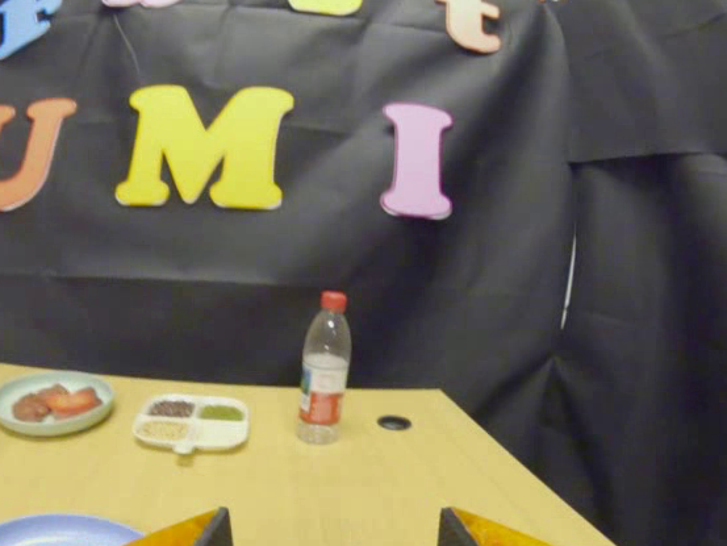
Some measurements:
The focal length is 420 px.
true distance point (651, 474) to point (249, 66) ... 134 cm
true distance point (328, 386) to point (262, 472) ... 16 cm
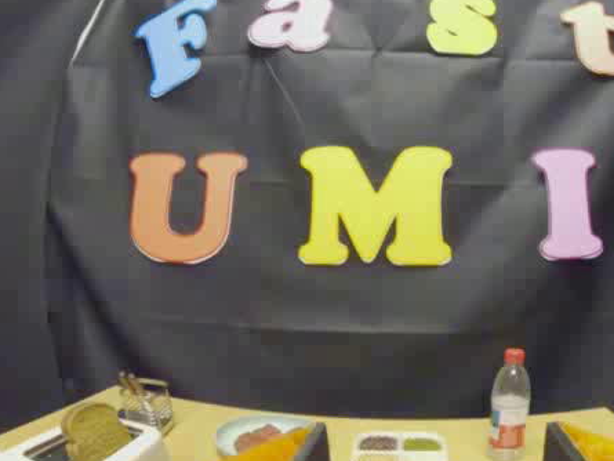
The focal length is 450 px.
true distance the small plate at (251, 435) to the bottle at (508, 405) ... 46 cm
true distance point (387, 319) to the divided dish at (399, 453) ... 40 cm
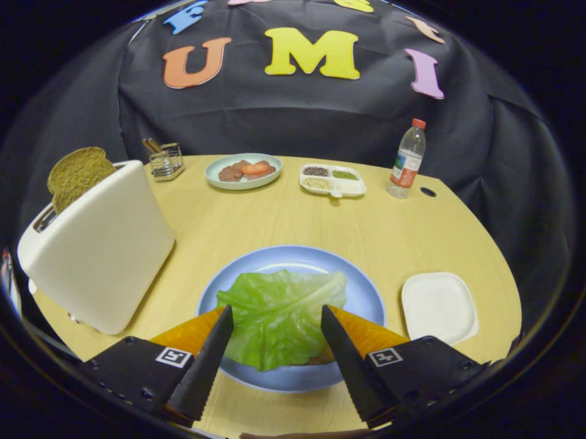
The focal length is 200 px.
true distance the plated bread at (323, 357) to point (166, 225) ... 28 cm
true distance point (284, 296) to point (241, 172) ... 39 cm
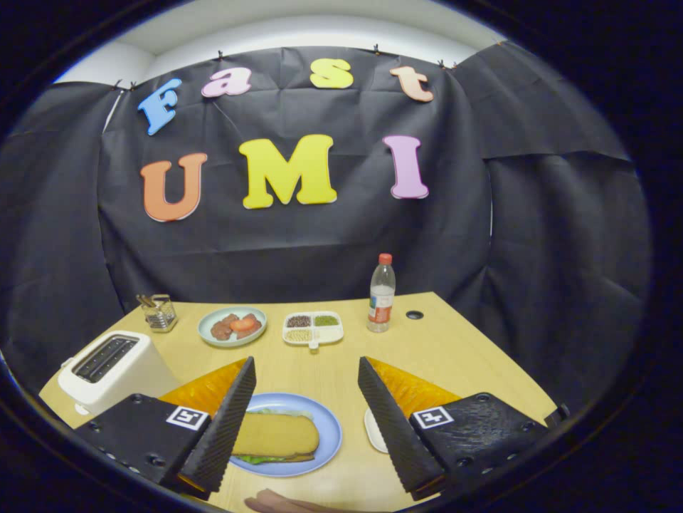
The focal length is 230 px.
true distance the blue plate at (331, 432) to the red cap at (385, 259) ... 43 cm
true distance point (167, 174) to the small metal holder at (160, 311) ... 65 cm
